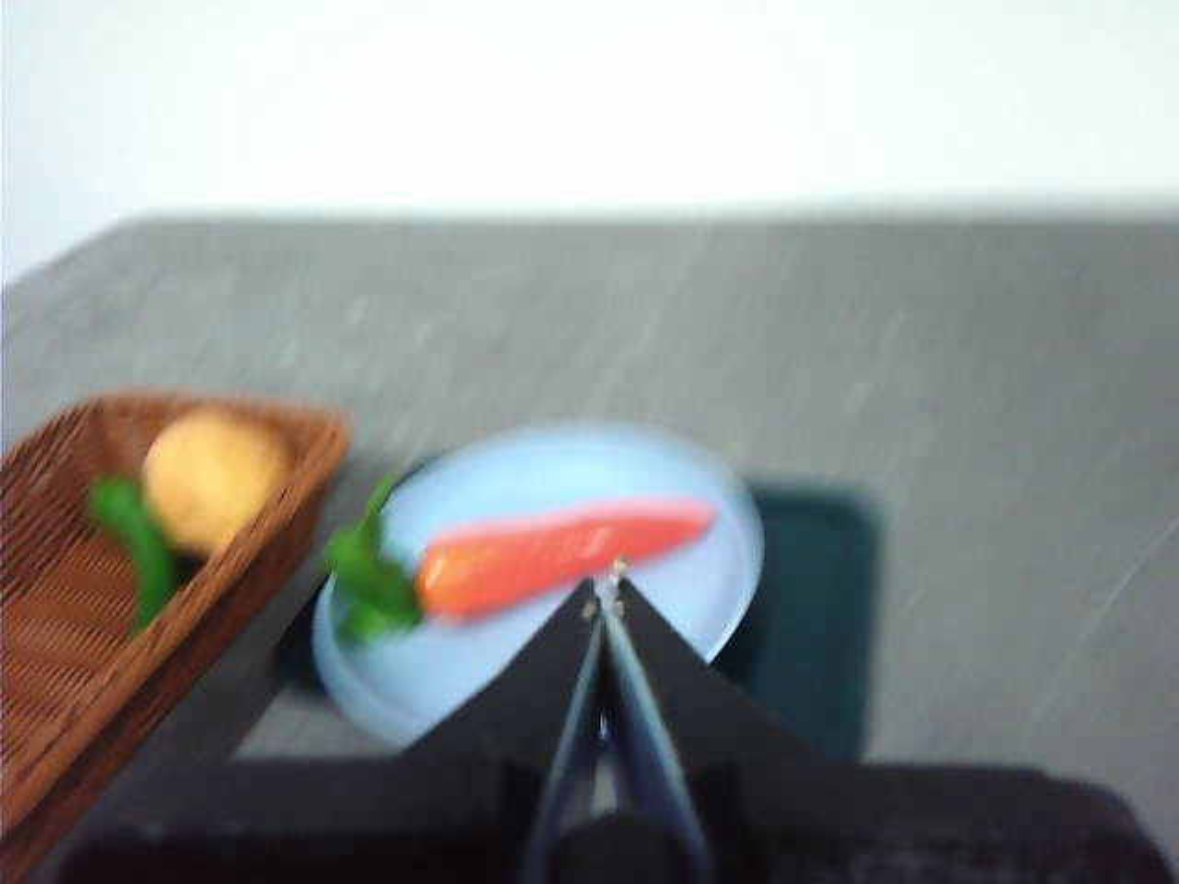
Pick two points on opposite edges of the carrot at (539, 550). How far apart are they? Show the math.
Real size ≈ 14.5 cm
Edges: (415, 586), (706, 503)
Size in pixels = √((706 − 415)² + (586 − 503)²) = 303 px
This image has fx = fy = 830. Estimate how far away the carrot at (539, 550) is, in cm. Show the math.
Distance from the camera = focal length × real size ÷ size in pixels = 830 × 14.5 ÷ 303 = 39.7 cm
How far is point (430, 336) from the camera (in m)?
0.65
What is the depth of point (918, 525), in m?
0.41
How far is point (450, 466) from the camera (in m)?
0.45
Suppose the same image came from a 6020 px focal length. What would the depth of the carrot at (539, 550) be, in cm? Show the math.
Distance from the camera = focal length × real size ÷ size in pixels = 6020 × 14.5 ÷ 303 = 288.1 cm
